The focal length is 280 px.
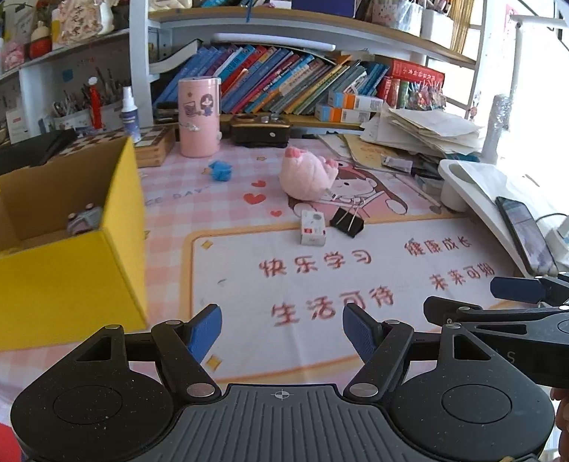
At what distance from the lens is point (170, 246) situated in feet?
1.059

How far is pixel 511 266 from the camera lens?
338mm

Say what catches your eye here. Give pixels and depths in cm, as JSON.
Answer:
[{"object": "black case", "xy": [261, 131], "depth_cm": 57.6}, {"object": "pink cylindrical tin", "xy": [199, 117], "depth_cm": 48.7}, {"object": "pink plush toy", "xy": [309, 174], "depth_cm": 38.1}, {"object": "small blue toy", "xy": [220, 170], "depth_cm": 44.7}, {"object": "small white box", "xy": [313, 228], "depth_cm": 34.7}, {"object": "yellow cardboard box", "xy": [64, 268], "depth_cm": 15.6}]

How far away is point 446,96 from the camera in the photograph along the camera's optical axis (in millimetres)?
751

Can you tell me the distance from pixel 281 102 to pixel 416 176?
0.399 metres

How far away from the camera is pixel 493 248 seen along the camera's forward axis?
0.373 metres

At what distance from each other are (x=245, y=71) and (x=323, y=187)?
437 millimetres

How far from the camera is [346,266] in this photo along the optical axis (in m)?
0.318

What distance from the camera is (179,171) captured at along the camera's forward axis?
48.2 centimetres

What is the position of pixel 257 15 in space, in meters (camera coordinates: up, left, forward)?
(0.503, 0.062, 0.501)

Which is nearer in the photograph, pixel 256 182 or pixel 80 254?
pixel 80 254

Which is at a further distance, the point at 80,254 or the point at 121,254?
the point at 121,254

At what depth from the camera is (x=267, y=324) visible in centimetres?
24.8

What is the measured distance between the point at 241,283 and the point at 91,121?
78.7cm

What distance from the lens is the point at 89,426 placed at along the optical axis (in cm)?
3.7

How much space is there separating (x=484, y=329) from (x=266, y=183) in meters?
0.403

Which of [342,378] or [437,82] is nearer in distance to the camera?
[342,378]

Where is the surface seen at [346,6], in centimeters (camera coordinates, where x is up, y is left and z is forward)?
(54.5, -14.9, 49.6)
